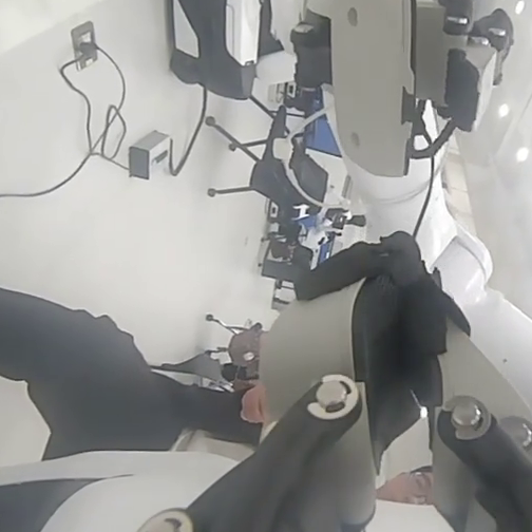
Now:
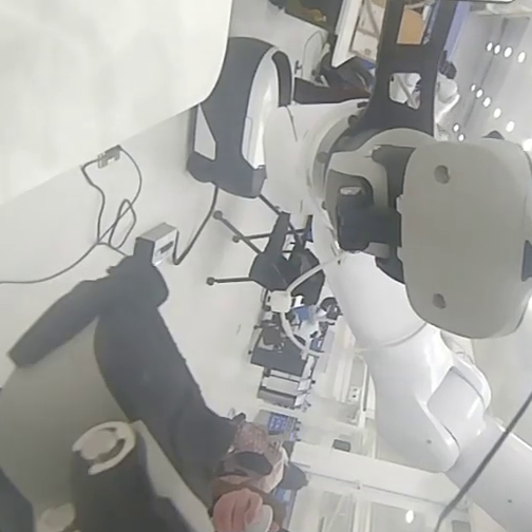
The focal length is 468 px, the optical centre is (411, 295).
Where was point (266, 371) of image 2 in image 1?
[278, 282]
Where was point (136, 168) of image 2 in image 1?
[117, 70]
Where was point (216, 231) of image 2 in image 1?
[211, 139]
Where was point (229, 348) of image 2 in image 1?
[239, 261]
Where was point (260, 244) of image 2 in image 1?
[257, 151]
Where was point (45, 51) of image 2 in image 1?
out of view
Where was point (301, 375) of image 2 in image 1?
hidden
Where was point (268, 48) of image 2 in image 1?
out of view
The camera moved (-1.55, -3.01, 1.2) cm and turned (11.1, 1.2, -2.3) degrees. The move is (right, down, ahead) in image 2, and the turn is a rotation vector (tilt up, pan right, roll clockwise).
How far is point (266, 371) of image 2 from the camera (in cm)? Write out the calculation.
In image 1: (278, 282)
Lens distortion: small
Without the rotation = (278, 282) rotated by (-11.1, -1.2, 2.3) degrees = (264, 368)
Parallax in y = 368 - 371 = -3 px, too small to triangulate
Depth: about 470.9 cm
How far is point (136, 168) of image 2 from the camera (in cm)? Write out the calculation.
In image 1: (117, 70)
Lens distortion: small
Without the rotation = (117, 70) rotated by (-11.1, -1.2, 2.3) degrees = (132, 160)
Parallax in y = 160 - 168 = -8 px, too small to triangulate
Depth: about 173.1 cm
